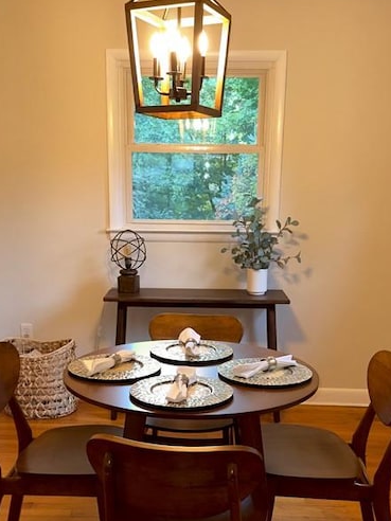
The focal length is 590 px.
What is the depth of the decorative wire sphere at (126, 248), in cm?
362.9
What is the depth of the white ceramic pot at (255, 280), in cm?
349.8
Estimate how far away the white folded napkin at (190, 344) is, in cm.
224.6
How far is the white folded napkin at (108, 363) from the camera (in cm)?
207.0
